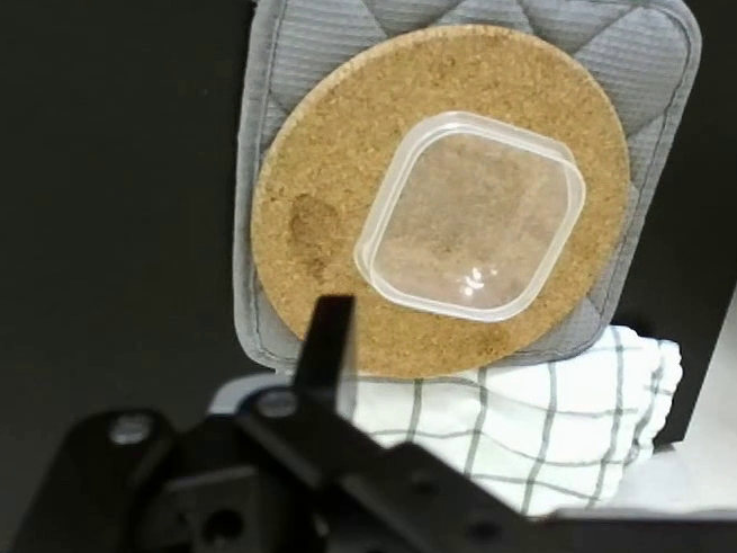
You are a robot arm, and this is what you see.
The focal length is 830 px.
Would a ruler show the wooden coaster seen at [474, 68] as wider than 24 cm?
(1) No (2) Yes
(1)
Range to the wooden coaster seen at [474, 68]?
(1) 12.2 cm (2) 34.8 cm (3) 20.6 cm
(2)
